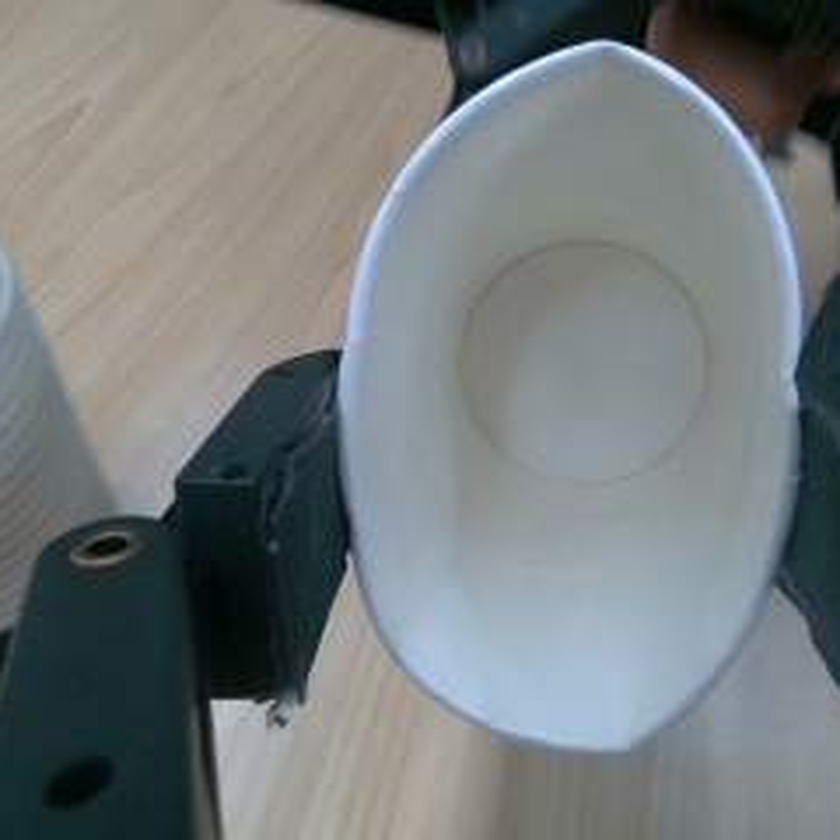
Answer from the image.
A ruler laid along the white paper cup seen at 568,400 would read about 8.4 cm.
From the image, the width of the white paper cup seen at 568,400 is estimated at 5.7 cm.
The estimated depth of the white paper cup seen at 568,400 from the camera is 12.3 cm.
